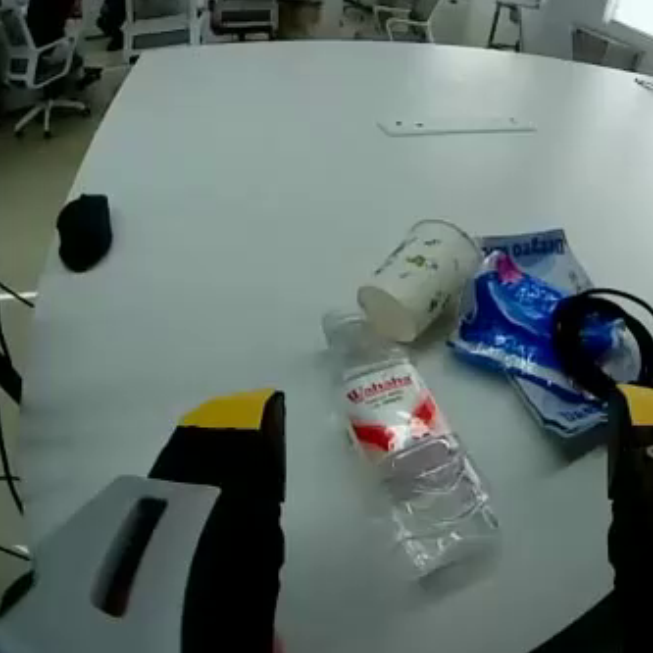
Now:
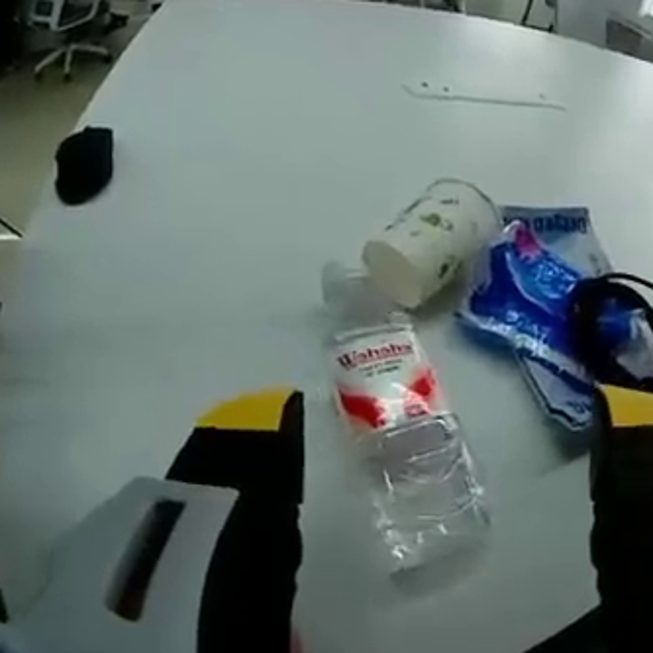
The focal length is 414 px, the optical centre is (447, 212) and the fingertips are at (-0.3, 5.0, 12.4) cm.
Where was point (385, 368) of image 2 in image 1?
[389, 399]
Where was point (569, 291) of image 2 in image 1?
[552, 310]
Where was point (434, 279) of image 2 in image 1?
[425, 315]
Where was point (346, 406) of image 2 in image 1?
[358, 436]
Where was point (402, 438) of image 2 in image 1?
[411, 458]
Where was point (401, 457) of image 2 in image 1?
[412, 475]
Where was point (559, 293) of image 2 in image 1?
[542, 313]
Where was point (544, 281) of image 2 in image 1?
[527, 303]
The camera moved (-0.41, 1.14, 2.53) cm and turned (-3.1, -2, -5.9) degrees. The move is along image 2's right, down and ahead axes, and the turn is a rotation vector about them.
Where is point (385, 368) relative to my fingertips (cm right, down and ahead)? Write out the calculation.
Same point in image 1: (389, 399)
Lens distortion: too large to triangulate
Depth ≈ 18.1 cm
Right of the camera ≈ -2.9 cm
Down from the camera ≈ 7.3 cm
From the fingertips = (right, down, depth) - fingertips = (-2.9, 7.3, 18.1) - (-0.3, 5.0, 12.4) = (-2.6, 2.3, 5.7) cm
Between the fingers? no
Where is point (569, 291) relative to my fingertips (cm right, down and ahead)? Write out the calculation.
Same point in image 1: (552, 310)
Lens distortion: too large to triangulate
Depth ≈ 30.9 cm
Right of the camera ≈ 9.5 cm
Down from the camera ≈ 6.1 cm
From the fingertips = (right, down, depth) - fingertips = (9.5, 6.1, 30.9) - (-0.3, 5.0, 12.4) = (9.8, 1.1, 18.5) cm
Between the fingers? no
